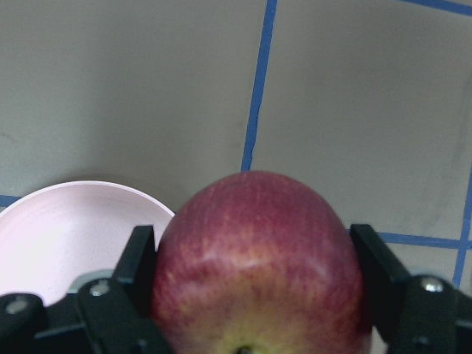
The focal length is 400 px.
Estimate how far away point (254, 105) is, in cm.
36.9
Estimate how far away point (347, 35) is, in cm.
37.9
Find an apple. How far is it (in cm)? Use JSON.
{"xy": [258, 274], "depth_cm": 11.4}
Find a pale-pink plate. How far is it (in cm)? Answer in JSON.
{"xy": [67, 230], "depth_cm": 34.4}
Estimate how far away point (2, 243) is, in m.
0.326
